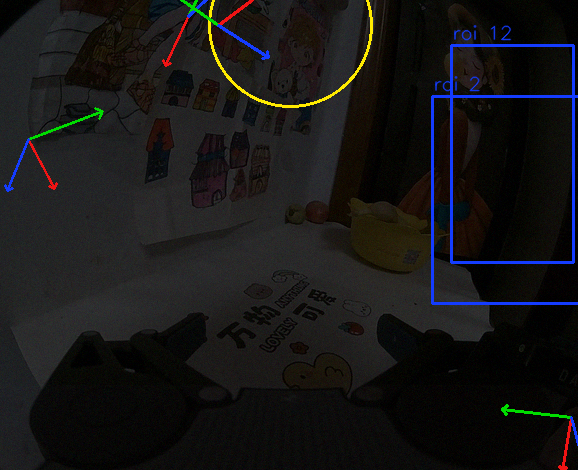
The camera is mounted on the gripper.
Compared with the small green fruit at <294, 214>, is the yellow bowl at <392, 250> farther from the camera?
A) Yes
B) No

B

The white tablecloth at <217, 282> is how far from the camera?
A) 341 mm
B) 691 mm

A

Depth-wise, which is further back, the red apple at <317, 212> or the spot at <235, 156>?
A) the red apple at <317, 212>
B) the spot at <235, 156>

A

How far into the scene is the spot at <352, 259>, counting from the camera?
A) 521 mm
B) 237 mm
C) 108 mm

A

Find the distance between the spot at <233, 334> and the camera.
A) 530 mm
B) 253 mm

B

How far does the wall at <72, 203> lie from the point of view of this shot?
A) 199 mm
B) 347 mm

A

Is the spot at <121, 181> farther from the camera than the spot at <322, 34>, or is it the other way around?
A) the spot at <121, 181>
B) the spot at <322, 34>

B

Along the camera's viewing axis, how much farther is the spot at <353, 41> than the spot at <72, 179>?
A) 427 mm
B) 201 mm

A

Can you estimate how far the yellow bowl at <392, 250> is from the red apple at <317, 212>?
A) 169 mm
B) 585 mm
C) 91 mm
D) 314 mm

D

